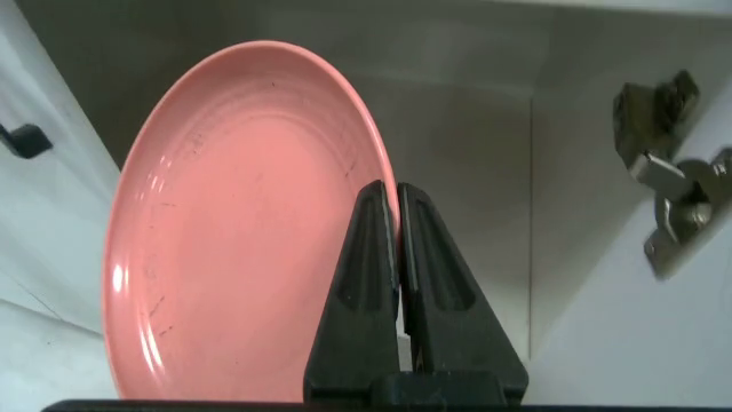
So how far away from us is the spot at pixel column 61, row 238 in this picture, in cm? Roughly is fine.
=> 39 centimeters, roughly.
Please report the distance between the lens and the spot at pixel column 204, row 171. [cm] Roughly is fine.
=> Around 19 centimeters.
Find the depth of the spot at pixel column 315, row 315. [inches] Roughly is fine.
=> Its depth is about 6 inches.
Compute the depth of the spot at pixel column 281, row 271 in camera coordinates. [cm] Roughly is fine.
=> Maybe 17 centimeters.
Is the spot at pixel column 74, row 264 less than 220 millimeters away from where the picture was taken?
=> No
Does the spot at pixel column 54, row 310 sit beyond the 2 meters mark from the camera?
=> No
